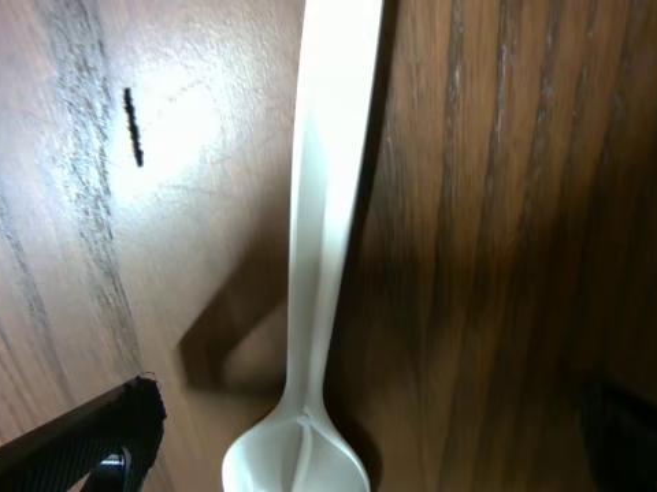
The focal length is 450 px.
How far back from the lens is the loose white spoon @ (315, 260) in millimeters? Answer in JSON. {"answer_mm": 88}
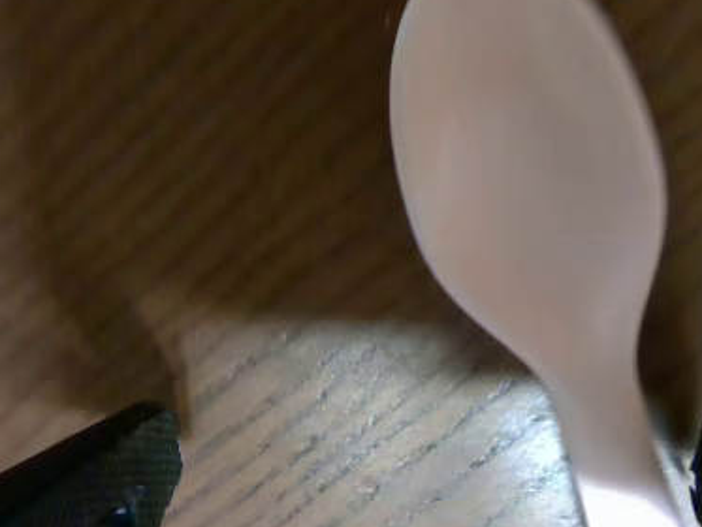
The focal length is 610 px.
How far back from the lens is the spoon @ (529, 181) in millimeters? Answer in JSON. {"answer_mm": 82}
